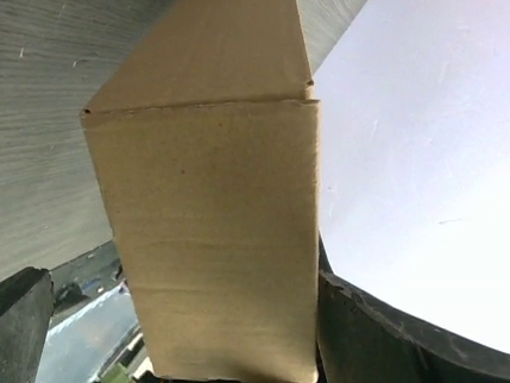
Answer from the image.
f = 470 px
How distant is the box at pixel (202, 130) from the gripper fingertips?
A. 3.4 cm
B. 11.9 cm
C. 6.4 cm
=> C
